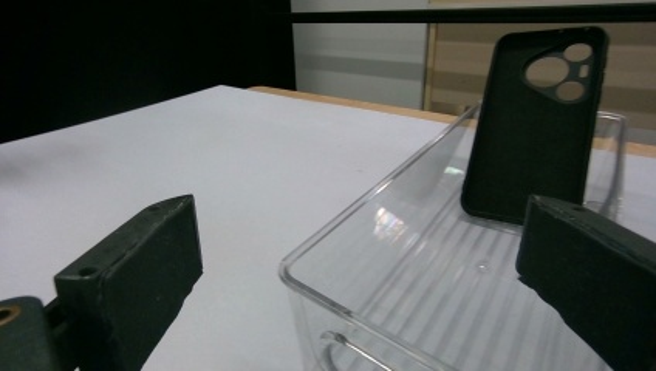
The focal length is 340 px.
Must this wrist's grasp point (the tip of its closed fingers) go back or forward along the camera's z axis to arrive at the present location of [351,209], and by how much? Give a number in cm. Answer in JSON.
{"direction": "forward", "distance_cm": 4.5}

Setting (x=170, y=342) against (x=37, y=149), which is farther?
(x=37, y=149)

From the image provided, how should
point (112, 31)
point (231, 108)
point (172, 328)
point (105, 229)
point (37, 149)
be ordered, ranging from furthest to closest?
point (112, 31) > point (231, 108) > point (37, 149) > point (105, 229) > point (172, 328)

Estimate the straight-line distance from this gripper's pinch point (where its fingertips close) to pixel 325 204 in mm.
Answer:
182

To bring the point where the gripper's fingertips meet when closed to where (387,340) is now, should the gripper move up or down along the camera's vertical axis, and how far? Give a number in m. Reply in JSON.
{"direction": "down", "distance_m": 0.037}

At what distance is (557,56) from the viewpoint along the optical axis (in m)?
0.271

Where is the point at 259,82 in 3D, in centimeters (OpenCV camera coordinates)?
(-32.8, -50.7, 163.8)

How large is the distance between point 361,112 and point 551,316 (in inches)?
14.87

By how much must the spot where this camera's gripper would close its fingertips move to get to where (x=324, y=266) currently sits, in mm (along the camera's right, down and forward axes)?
(-10, 28, 37)

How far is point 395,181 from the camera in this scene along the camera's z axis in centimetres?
18.5

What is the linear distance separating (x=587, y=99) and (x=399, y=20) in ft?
3.347

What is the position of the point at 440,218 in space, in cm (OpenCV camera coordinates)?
(8.9, 2.6, 26.4)

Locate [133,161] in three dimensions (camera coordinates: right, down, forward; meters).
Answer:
(-0.230, -0.030, 0.398)

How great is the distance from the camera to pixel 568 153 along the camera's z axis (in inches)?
9.59

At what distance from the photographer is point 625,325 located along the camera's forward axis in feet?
0.210

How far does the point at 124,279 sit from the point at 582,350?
0.206m

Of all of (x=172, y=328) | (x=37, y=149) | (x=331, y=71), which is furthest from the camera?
(x=331, y=71)

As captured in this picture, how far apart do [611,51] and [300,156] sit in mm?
1256

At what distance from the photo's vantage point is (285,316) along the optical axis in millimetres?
193

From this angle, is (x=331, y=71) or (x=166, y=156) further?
(x=331, y=71)

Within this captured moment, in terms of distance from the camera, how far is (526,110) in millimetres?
266

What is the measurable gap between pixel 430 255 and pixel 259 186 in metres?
0.176

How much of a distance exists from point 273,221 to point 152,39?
1.214 metres

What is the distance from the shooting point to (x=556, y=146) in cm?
24.9

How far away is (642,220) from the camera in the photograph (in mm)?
250

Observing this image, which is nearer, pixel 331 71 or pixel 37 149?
pixel 37 149

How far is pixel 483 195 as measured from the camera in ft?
0.848
